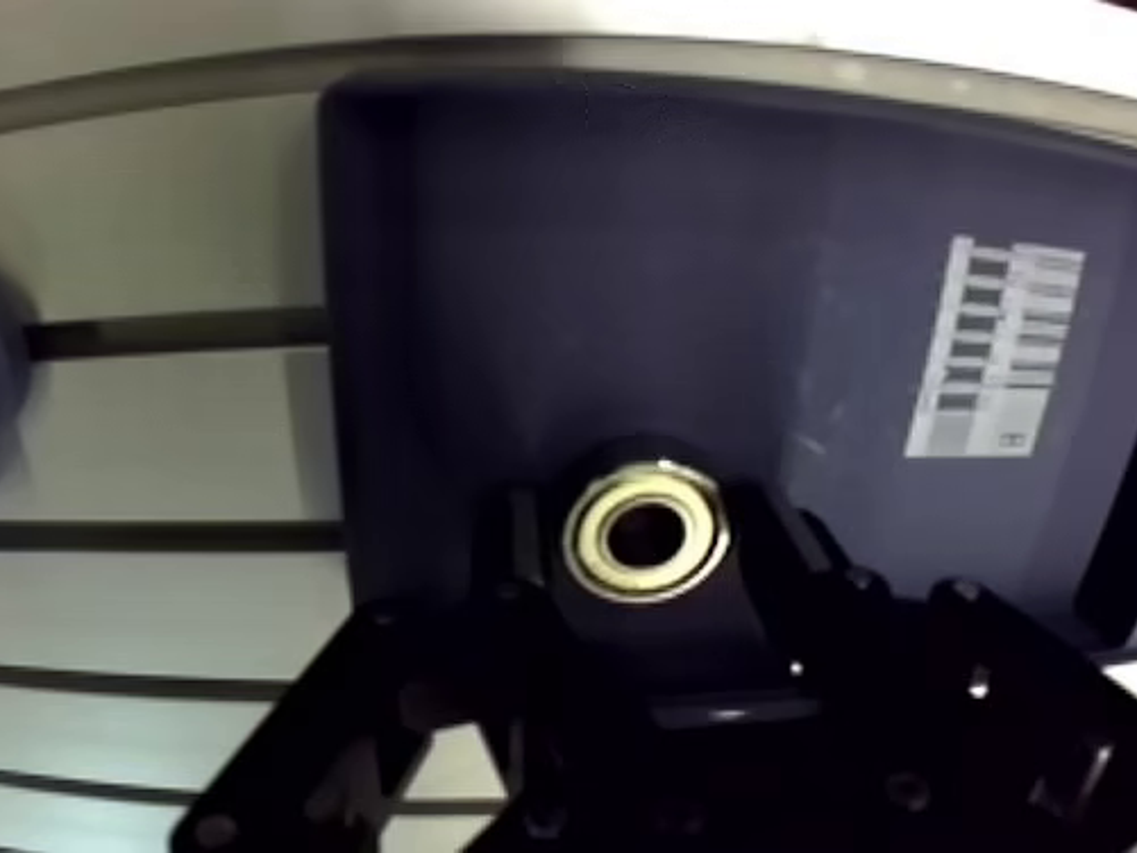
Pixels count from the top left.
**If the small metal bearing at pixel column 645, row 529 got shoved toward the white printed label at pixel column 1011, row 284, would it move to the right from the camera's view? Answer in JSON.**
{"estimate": "yes"}

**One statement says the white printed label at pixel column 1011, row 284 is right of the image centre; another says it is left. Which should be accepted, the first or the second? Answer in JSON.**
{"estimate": "the first"}

